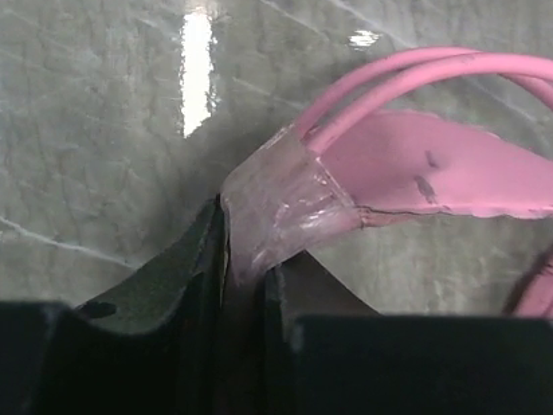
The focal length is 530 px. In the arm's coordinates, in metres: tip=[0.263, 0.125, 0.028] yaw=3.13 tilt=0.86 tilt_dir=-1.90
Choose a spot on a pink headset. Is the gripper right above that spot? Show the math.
Pink headset: pixel (361, 165)
Going straight down, the gripper lands at: (229, 203)
Offset right in the picture ≈ 0.019 m
Offset up in the picture ≈ 0.016 m
Picture right, in the arm's axes = (cos(yaw), sin(yaw)) = (cos(3.13), sin(3.13)) = (-1.000, 0.012)
Picture up, in the arm's axes = (-sin(yaw), cos(yaw)) = (-0.012, -1.000)
Move = offset right · picture right + offset up · picture up = 0.019 · (-1.000, 0.012) + 0.016 · (-0.012, -1.000) = (-0.019, -0.016) m
Target = tip + move = (0.263, 0.125) + (-0.019, -0.016) = (0.244, 0.109) m
Distance to move = √((-0.019)² + (-0.016)²) = 0.025 m
Lined up (within 0.02 m)? 0.025 ≥ 0.02, so no
